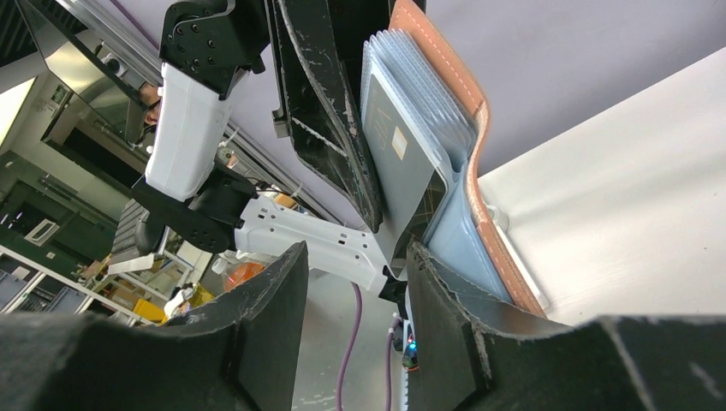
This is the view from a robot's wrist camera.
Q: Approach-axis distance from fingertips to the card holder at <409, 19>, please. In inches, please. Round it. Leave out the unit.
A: 2
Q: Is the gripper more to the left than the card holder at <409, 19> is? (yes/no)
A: yes
